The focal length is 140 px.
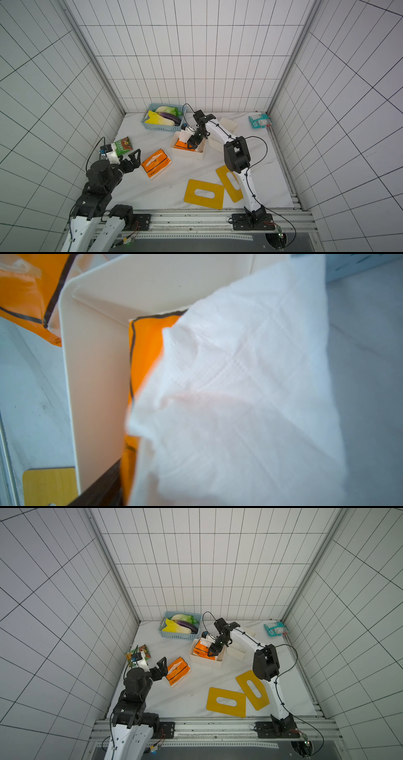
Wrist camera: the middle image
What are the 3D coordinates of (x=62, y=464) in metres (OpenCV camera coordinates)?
(-0.201, 0.118, 0.211)

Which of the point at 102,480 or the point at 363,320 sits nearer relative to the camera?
the point at 102,480

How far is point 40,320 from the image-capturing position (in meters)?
0.131

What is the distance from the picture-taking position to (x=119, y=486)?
72 millimetres

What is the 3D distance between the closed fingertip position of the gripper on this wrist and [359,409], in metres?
0.156

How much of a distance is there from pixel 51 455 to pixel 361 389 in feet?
1.308

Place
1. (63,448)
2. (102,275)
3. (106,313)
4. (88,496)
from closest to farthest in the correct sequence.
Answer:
1. (88,496)
2. (102,275)
3. (106,313)
4. (63,448)

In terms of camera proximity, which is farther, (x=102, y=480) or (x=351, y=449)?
(x=351, y=449)

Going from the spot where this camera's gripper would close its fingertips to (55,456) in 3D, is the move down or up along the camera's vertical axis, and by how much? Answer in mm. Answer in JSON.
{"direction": "down", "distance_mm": 58}

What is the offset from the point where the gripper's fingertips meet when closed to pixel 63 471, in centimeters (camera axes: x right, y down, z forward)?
(-19.8, 7.6, 11.4)

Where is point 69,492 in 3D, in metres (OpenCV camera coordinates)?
(-0.185, 0.153, 0.205)

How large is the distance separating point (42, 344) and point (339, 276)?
1.303 feet

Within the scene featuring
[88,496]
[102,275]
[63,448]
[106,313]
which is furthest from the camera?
[63,448]

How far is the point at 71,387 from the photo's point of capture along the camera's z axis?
0.091 meters

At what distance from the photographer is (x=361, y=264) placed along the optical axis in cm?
12.2

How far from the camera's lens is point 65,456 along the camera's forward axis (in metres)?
0.209

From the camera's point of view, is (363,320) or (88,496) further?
(363,320)

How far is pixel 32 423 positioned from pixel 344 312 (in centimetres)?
43.8

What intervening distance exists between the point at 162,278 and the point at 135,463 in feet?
0.334

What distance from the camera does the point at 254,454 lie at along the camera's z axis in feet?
0.232

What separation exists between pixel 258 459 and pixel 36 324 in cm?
21.3

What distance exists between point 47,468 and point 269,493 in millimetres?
314

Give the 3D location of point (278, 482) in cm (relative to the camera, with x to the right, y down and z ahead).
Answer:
(4.0, 4.6, 6.9)

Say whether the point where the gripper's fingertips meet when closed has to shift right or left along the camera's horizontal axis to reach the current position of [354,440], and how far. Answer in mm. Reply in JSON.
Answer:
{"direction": "right", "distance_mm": 146}

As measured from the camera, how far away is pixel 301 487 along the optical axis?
66 millimetres

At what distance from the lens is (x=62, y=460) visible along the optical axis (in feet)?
0.692

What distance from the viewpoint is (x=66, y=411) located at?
0.212 meters
